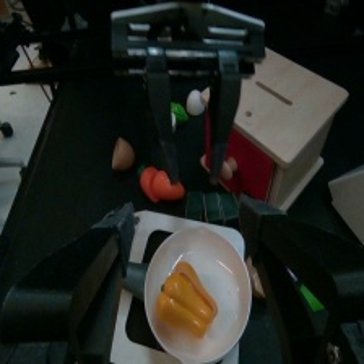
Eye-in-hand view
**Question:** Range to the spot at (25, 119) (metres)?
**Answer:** Depth: 1.715 metres.

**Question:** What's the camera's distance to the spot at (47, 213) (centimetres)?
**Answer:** I'd estimate 42.3 centimetres.

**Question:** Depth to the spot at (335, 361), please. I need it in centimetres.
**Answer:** Maybe 7.5 centimetres.

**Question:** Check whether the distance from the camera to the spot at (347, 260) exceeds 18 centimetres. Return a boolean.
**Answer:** False

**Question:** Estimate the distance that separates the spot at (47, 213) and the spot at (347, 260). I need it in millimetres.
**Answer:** Somewhere around 442 millimetres.

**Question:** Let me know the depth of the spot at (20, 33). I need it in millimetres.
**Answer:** I'd estimate 722 millimetres.

